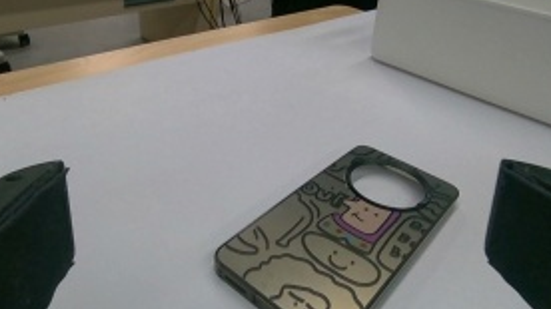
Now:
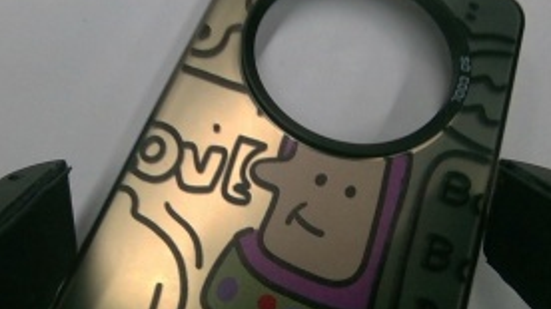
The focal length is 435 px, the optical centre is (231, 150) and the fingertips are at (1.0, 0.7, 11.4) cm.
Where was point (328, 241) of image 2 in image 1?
[364, 223]
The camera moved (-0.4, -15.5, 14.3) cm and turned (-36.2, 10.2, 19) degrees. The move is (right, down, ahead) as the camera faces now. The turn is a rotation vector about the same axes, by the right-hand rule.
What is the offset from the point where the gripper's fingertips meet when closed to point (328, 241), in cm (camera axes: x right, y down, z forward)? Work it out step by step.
Match in image 1: (364, 223)
Lens distortion: small
Without the rotation = (364, 223) rotated by (36.2, -10.2, -19) degrees = (262, -102)
Disparity in y = -102 - 241 = -343 px
Pixels from centre = -102 - 150 = -252 px
Depth = (focal length · move down - pixels from centre · move ahead) / disparity = (435 · (-15.5) - (-252) · 14.3) / (-343) = (-6742.5 - (-3603.6)) / (-343) = -3138.9 / (-343) = 9.2 cm
Right of the camera = (x - centre x) · depth / focal length = (328 - 231) · 9.2 / 435 = 2.1 cm
Down from the camera = (y - centre y) · depth / focal length = (241 - 150) · 9.2 / 435 = 1.9 cm
From the fingertips = (right, down, depth) - fingertips = (2.1, 1.9, 9.2) - (1.0, 0.7, 11.4) = (1.1, 1.2, -2.2) cm
Between the fingers? yes
